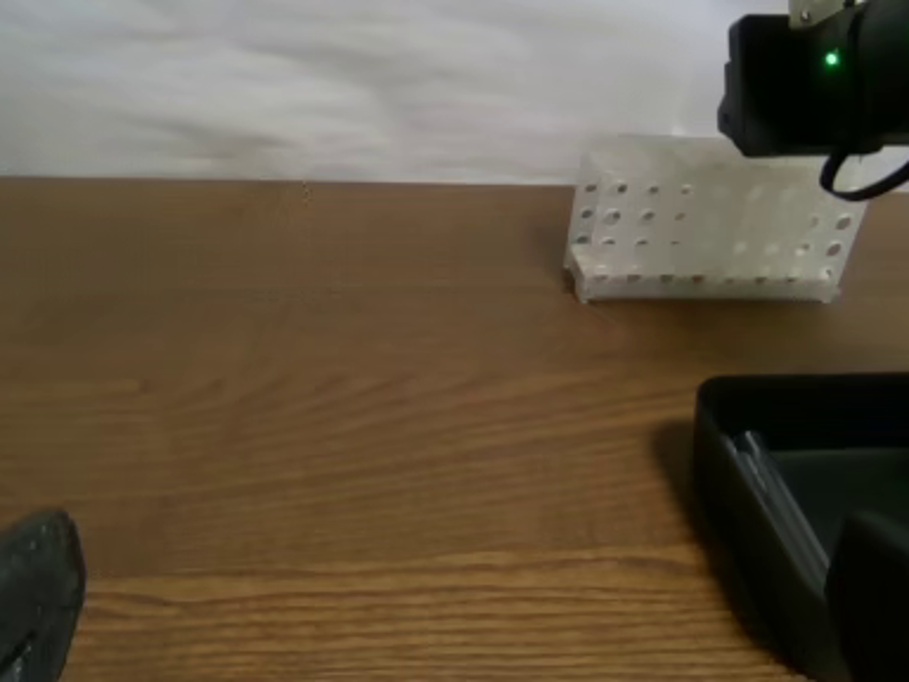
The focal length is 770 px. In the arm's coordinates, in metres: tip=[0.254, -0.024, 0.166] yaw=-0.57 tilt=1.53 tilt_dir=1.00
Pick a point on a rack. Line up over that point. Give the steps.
Rack: at (704, 226)
Spot straight below the gripper: below the image
Gap right in the image ≈ 0.154 m
Gap up in the image ≈ 0.368 m
Image right, in the arm's axes = (cos(yaw), sin(yaw)) = (cos(-0.57), sin(-0.57)) = (0.842, -0.540)
Image up, in the arm's axes = (-sin(yaw), cos(yaw)) = (0.540, 0.842)
Move = gap right × image right + gap up × image up = 0.154 × (0.842, -0.540) + 0.368 × (0.540, 0.842) = (0.328, 0.227) m
Target = tip + move = (0.254, -0.024) + (0.328, 0.227) = (0.582, 0.203) m
Distance to move = √(0.328² + 0.227²) = 0.399 m
Lined up to begin with (within 0.02 m)? 0.399 ≥ 0.02, so no
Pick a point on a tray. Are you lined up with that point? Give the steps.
Tray: at (872, 399)
Spot straight below the gripper: below the image
Gap right in the image ≈ 0.208 m
Gap up in the image ≈ 0.234 m
Image right, in the arm's axes = (cos(yaw), sin(yaw)) = (cos(-0.57), sin(-0.57)) = (0.842, -0.540)
Image up, in the arm's axes = (-sin(yaw), cos(yaw)) = (0.540, 0.842)
Move = gap right × image right + gap up × image up = 0.208 × (0.842, -0.540) + 0.234 × (0.540, 0.842) = (0.301, 0.085) m
Target = tip + move = (0.254, -0.024) + (0.301, 0.085) = (0.555, 0.061) m
Distance to move = √(0.301² + 0.085²) = 0.313 m
Lined up (within 0.02 m)? 0.313 ≥ 0.02, so no
